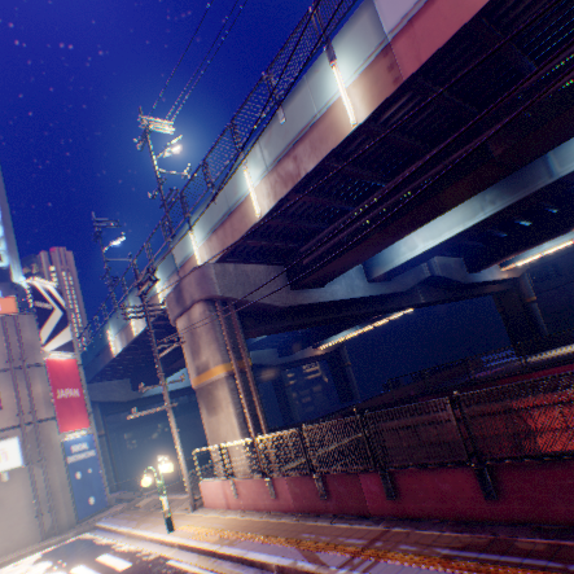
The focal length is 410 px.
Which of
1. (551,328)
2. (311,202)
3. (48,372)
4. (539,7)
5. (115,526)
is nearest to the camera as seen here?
(539,7)

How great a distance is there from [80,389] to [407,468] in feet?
77.9

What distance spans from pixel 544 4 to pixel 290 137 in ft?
23.7

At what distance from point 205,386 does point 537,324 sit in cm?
3112

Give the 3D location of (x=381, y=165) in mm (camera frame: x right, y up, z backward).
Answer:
(3250, 4060, -13992)

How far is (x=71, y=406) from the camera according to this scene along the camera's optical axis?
25.0 m

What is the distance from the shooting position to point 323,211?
53.8 ft

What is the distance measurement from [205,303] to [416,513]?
39.6 feet

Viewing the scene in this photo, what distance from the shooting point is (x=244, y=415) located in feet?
54.6

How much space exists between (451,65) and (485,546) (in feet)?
34.5

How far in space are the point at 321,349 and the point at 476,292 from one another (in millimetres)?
24995

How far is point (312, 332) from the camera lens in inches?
1738

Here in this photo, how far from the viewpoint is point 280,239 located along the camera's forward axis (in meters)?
17.9

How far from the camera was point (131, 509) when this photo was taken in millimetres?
21398

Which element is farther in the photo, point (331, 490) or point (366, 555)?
point (331, 490)

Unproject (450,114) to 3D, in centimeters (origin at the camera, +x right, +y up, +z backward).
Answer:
(477, 495, -1191)

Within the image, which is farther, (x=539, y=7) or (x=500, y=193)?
(x=500, y=193)

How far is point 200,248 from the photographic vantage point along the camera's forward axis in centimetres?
1894

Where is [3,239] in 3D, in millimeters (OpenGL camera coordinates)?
(-32070, 5230, -52002)

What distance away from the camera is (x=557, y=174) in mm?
14968

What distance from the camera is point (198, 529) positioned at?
12.8m

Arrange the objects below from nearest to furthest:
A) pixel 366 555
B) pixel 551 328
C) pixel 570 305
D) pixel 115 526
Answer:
pixel 366 555 < pixel 115 526 < pixel 570 305 < pixel 551 328
